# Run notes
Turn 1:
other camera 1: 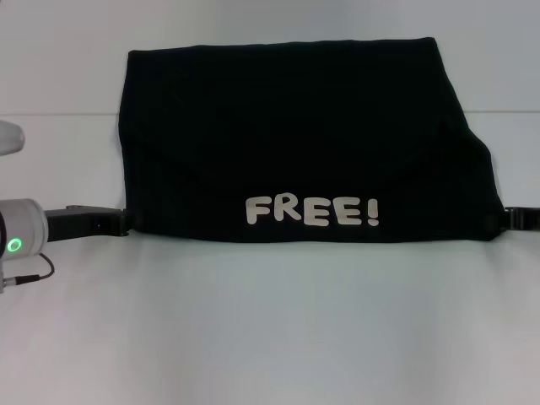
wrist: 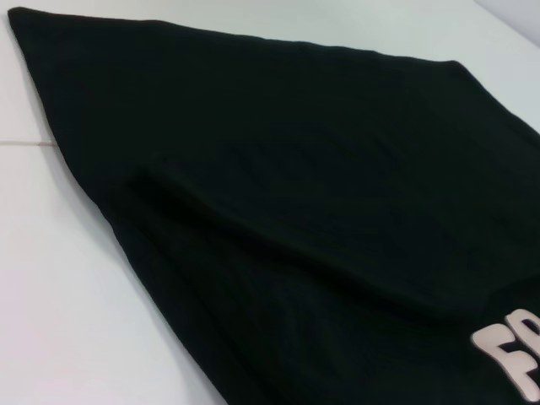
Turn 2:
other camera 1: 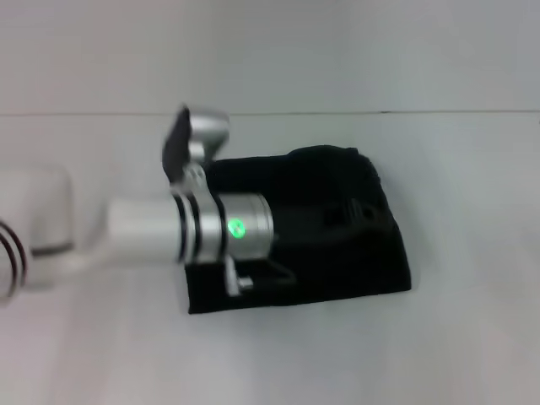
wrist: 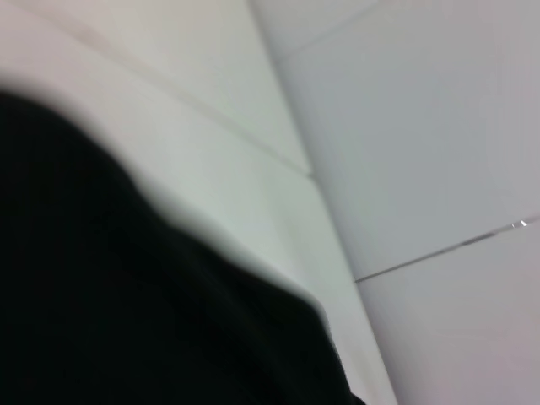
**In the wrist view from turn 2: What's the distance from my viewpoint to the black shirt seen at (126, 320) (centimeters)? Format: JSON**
{"estimate_cm": 26.6}

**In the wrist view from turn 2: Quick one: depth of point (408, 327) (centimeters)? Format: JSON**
{"estimate_cm": 71.9}

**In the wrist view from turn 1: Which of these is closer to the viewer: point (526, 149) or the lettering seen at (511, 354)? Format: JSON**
{"estimate": "lettering seen at (511, 354)"}

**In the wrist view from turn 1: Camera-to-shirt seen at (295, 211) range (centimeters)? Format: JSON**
{"estimate_cm": 32.7}

